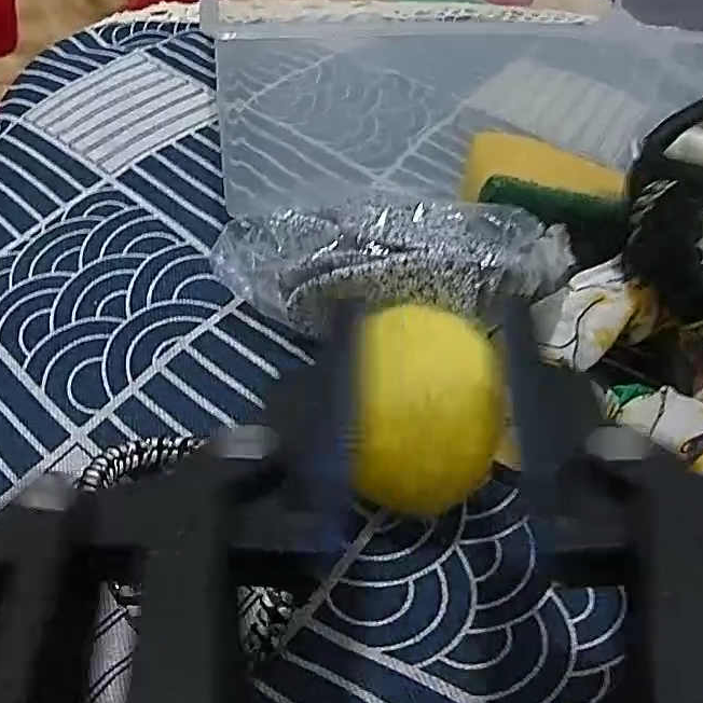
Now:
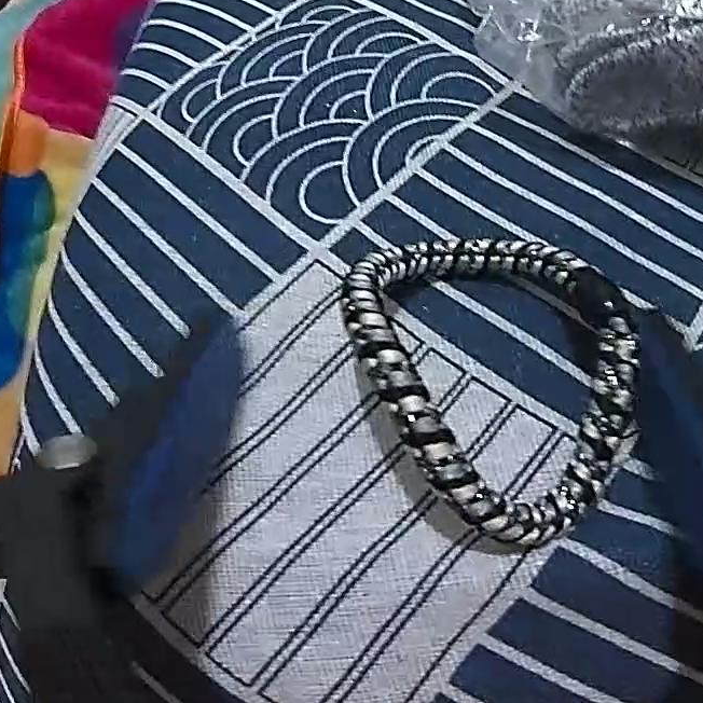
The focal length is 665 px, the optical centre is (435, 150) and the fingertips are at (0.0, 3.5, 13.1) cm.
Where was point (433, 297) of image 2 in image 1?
[163, 480]
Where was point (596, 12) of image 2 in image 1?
[315, 234]
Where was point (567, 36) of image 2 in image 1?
[288, 256]
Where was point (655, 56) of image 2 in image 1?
[352, 283]
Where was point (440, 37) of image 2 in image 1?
[196, 238]
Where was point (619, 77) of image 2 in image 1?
[326, 296]
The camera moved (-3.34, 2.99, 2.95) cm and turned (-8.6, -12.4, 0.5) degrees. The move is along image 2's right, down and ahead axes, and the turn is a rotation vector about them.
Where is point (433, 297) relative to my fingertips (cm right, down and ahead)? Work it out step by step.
Match in image 1: (163, 480)
Lens distortion: too large to triangulate
Depth ≈ 13.2 cm
Right of the camera = (x − centre x) × depth / focal length = (433 − 435) × 13.2 / 665 = 0.0 cm
Down from the camera = (y − centre y) × depth / focal length = (297 − 150) × 13.2 / 665 = 2.9 cm
Offset = (right, down, depth) − fingertips = (0.0, 2.9, 13.2) − (0.0, 3.5, 13.1) = (0.0, -0.6, 0.1) cm
Would closing now pinch that exact spot? yes
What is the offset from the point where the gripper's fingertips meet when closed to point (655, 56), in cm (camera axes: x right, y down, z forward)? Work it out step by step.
Match in image 1: (352, 283)
Lens distortion: too large to triangulate
Depth ≈ 14.2 cm
Right of the camera ≈ 4.9 cm
Down from the camera ≈ -2.1 cm
Offset = (right, down, depth) − fingertips = (4.9, -2.1, 14.2) − (0.0, 3.5, 13.1) = (4.9, -5.6, 1.1) cm
Would closing now pinch that exact spot? no
